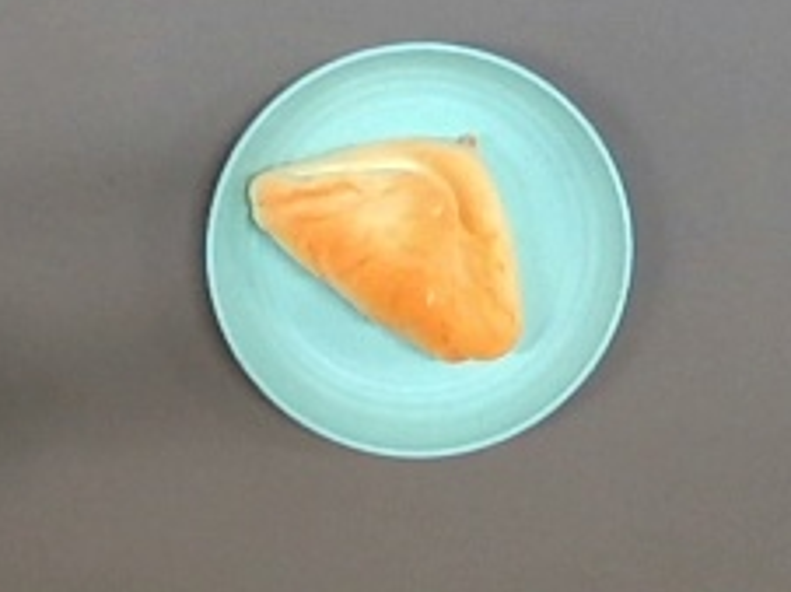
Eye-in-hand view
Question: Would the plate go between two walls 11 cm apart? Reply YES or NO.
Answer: NO

